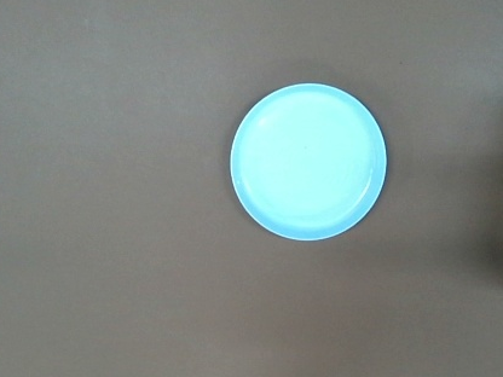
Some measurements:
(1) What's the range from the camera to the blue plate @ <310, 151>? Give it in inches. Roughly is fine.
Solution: 22 inches or so.
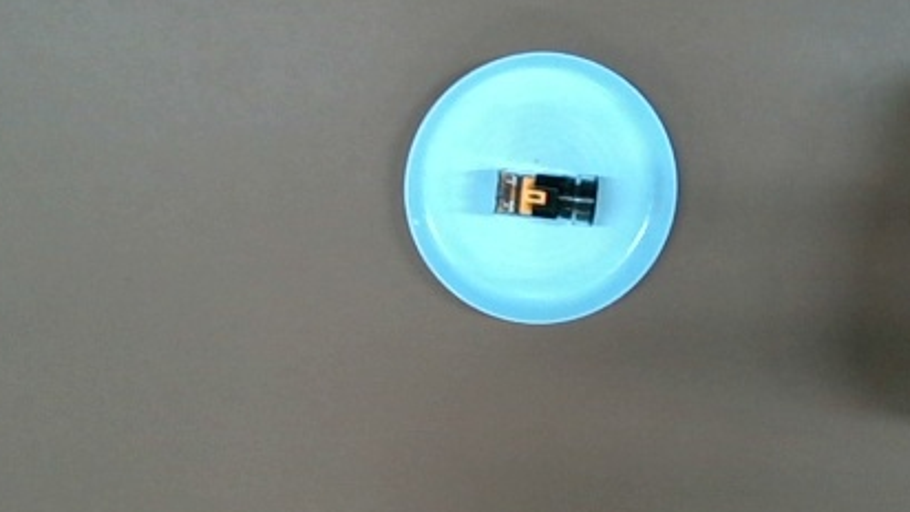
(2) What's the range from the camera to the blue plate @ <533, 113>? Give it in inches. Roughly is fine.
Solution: 23 inches or so.
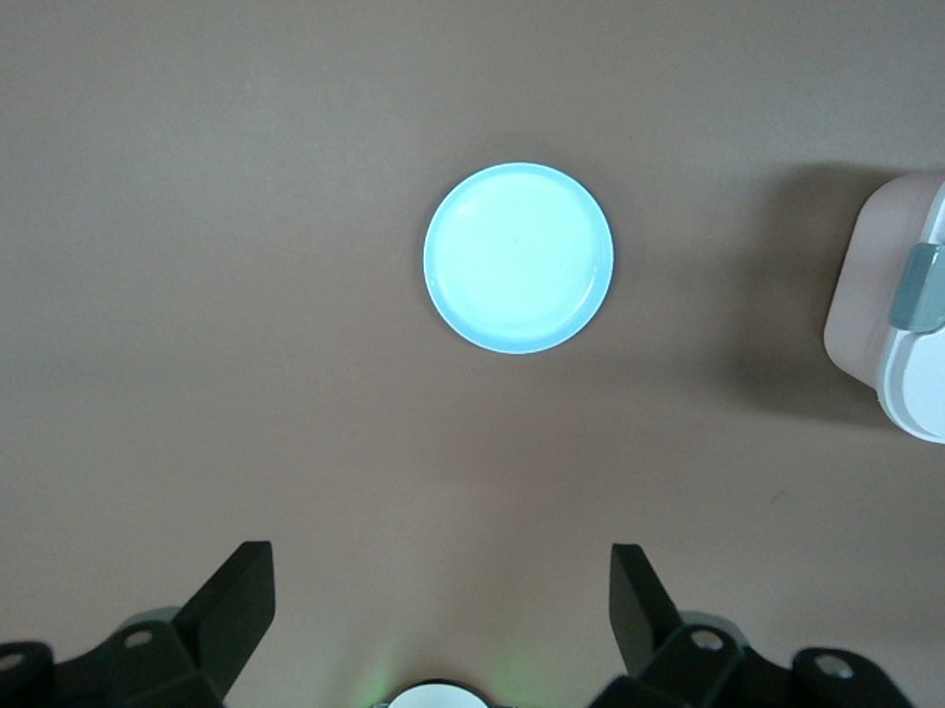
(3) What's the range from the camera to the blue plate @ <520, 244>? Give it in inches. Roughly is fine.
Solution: 22 inches or so.
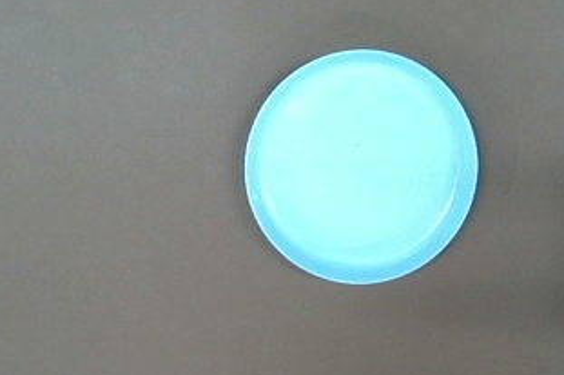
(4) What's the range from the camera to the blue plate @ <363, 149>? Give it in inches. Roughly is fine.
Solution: 22 inches or so.
